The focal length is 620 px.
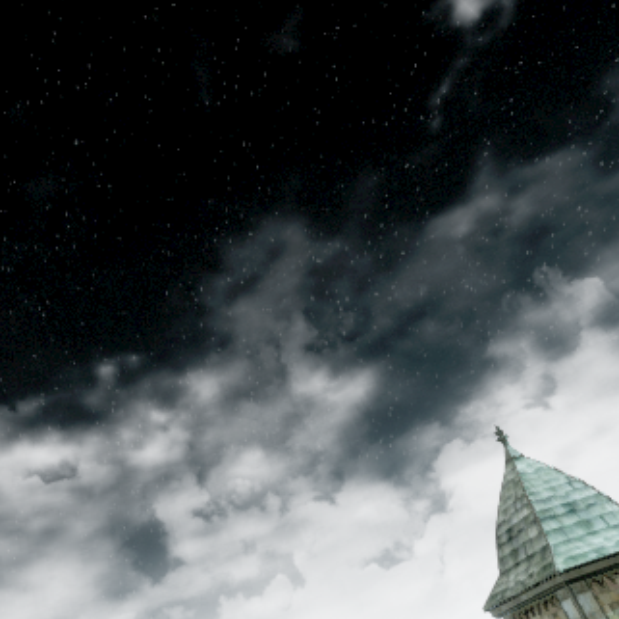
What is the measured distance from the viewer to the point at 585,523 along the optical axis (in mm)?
23303

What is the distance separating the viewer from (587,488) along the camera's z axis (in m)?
24.8

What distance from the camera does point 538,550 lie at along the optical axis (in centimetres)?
2293

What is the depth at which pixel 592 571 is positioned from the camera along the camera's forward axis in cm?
2132
